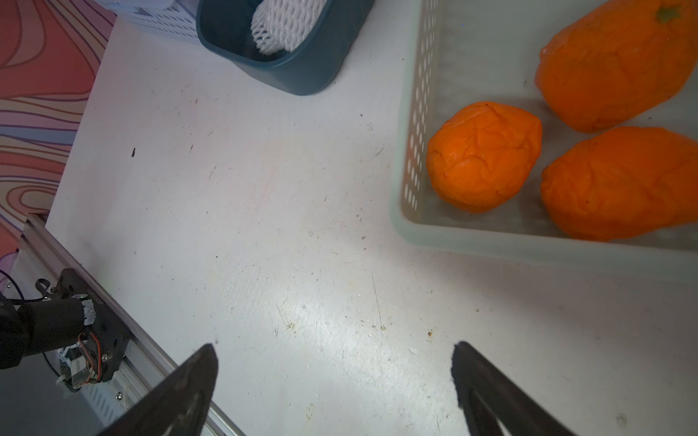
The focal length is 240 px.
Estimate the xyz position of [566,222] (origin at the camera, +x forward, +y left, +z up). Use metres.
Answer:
(0.146, -0.138, -0.003)

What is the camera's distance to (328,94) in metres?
0.26

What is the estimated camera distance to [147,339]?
32.0 cm

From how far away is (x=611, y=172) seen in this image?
12.7cm

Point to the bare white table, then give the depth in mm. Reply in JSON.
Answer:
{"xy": [264, 189], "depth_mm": 279}

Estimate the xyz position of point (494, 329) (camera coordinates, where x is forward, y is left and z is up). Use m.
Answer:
(0.182, -0.118, -0.078)

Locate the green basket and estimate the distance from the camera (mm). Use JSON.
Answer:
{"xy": [415, 113], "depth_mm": 154}

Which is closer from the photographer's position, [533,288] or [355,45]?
[533,288]

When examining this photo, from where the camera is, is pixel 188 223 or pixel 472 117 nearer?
pixel 472 117

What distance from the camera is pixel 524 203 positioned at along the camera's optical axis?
7.20 inches

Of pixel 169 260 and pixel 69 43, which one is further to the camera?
pixel 69 43

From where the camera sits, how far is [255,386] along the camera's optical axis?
0.826 ft

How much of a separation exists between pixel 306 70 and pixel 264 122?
0.292 ft

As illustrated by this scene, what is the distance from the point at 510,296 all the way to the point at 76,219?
0.64 metres

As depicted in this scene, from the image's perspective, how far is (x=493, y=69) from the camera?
202 mm

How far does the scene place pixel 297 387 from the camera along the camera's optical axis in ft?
0.77

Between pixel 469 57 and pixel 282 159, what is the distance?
0.20 meters

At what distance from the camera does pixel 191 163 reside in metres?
0.33
